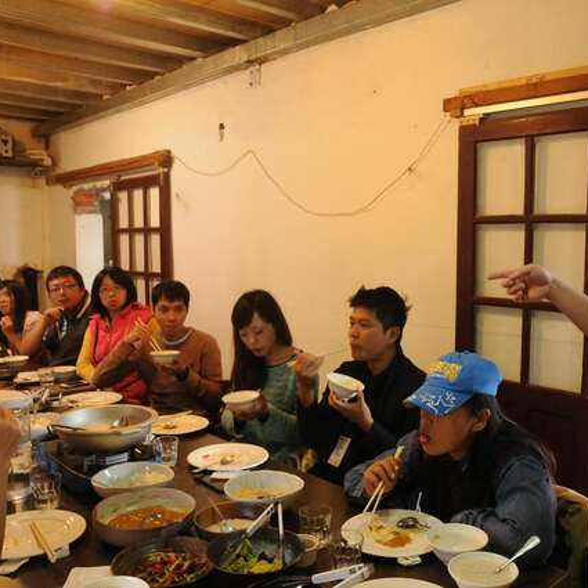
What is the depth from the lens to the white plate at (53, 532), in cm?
149.5
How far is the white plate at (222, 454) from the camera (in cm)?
201.4
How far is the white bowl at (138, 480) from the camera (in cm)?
177.5
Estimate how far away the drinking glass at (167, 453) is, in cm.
196.0
